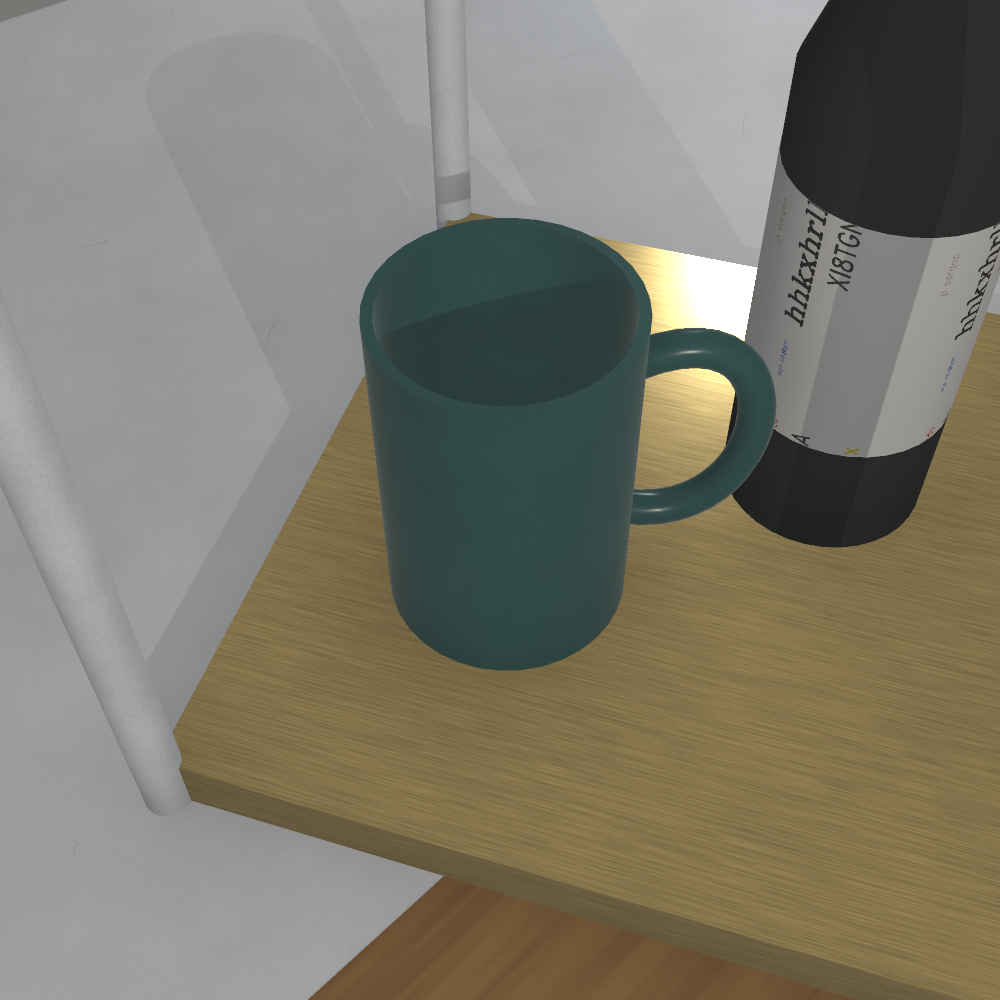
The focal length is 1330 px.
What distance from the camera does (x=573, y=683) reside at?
362 mm

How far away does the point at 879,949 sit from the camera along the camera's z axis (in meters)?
0.314

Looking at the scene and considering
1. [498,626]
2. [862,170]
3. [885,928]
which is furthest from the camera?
[498,626]

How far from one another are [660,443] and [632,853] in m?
0.139

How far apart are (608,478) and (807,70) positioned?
10.3 centimetres

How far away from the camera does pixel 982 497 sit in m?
0.403

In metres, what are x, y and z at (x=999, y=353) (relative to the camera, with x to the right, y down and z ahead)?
(0.167, -0.049, 0.443)

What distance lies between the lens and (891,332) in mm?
325

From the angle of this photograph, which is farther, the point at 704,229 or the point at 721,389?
the point at 704,229

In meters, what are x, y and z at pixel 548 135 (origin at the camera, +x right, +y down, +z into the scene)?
(0.020, -0.152, 0.554)

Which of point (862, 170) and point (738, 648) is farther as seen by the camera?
point (738, 648)

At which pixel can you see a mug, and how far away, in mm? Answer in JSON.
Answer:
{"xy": [530, 478], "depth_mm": 304}

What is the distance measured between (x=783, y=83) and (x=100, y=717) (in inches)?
15.51

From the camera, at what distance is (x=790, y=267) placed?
33.0cm

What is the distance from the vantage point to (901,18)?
0.276 m

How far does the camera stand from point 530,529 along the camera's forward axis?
31.8cm

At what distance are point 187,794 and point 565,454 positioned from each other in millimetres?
144

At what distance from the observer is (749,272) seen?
471 mm
